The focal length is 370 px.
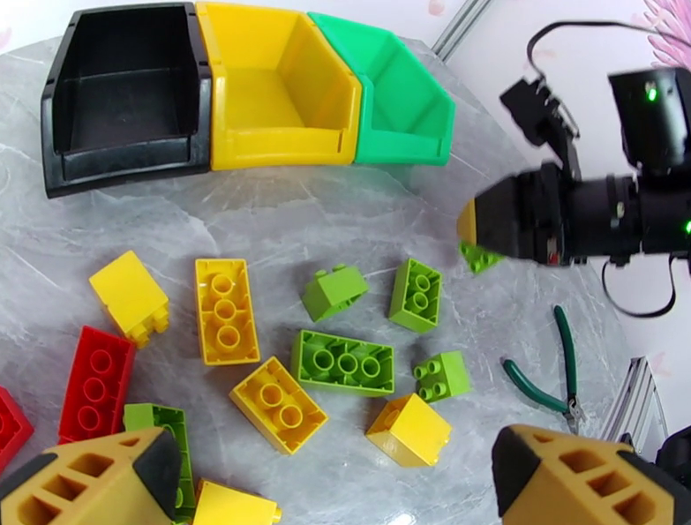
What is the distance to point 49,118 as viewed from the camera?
0.509ft

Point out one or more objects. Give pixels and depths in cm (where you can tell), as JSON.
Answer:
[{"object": "table", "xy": [287, 213], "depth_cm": 28.3}, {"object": "yellow bin", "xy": [278, 152], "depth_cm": 26.0}, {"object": "black bin", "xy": [128, 165], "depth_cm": 20.3}, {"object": "small light-green brick", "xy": [479, 257]}]

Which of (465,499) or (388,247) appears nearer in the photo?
(465,499)

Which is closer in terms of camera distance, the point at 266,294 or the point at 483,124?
the point at 266,294

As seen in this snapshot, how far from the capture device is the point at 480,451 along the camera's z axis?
0.833 feet

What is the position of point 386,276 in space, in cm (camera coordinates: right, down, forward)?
(3.2, 1.1, 29.6)

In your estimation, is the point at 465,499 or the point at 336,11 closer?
the point at 465,499

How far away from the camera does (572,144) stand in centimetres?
23.1

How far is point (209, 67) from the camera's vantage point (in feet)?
0.699

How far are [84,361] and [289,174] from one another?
8.52 inches

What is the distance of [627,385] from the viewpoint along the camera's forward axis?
0.409m

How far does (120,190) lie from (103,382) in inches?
5.57

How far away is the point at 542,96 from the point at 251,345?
0.266m

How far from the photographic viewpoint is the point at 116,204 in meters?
0.222

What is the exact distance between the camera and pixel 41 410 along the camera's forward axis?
0.140 meters

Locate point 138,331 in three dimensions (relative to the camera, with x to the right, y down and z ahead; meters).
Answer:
(-0.108, 0.036, 0.169)

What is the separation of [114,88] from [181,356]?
25.7 centimetres

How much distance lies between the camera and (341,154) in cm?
29.1
